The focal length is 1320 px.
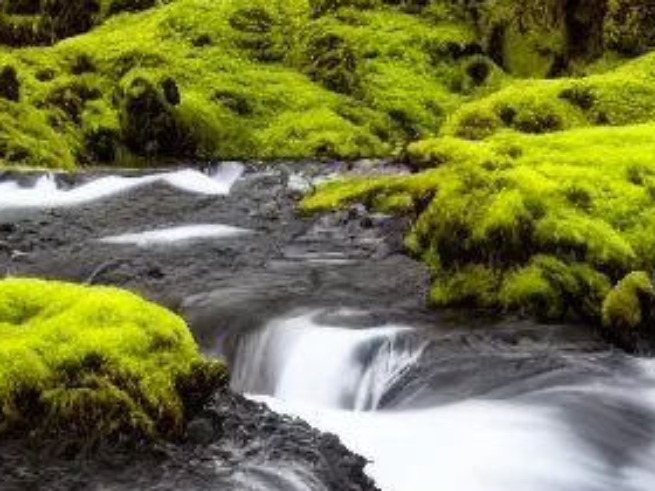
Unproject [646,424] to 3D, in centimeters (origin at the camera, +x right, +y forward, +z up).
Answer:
(363, 1556, -208)

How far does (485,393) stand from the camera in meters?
16.2

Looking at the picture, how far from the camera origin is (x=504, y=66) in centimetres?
5252

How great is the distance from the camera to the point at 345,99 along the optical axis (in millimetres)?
46719

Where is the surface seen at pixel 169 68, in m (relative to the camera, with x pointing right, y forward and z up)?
(-5.34, 44.37, 5.88)

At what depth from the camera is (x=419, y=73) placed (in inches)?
1934

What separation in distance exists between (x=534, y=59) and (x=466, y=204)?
105 ft

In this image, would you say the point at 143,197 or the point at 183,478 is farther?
the point at 143,197

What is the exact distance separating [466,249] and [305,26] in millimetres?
31091

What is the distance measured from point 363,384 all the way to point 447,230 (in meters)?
4.46

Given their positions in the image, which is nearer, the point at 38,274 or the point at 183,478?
the point at 183,478

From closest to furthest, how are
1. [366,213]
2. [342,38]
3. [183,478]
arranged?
[183,478]
[366,213]
[342,38]

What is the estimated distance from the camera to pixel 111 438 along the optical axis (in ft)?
39.1

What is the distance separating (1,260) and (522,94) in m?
16.9

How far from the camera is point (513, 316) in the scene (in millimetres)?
19191

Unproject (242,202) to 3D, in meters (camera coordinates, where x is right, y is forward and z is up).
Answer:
(-2.06, 31.36, 1.01)

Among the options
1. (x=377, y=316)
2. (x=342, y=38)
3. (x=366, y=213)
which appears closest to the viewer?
(x=377, y=316)

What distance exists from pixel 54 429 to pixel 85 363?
0.75 meters

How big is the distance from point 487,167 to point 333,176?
42.9 ft

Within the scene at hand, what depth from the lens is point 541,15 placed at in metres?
52.0

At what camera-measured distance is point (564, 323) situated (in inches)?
749

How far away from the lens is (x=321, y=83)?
47530mm

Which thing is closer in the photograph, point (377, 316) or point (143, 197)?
point (377, 316)
